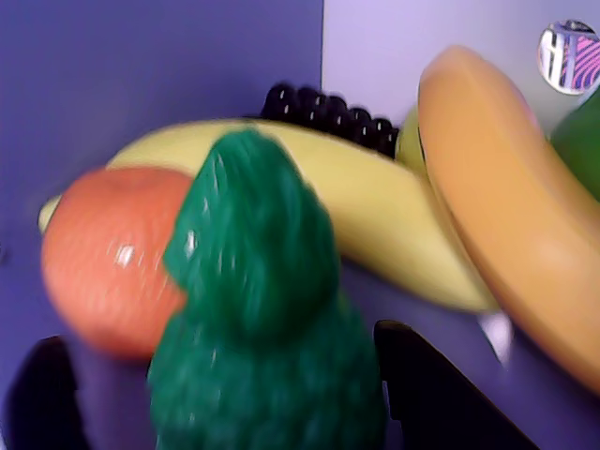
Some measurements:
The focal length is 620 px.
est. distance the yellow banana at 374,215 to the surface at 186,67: 13.2 cm
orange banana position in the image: 506,205
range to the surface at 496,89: 16.3 cm
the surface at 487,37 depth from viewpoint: 26.0 cm
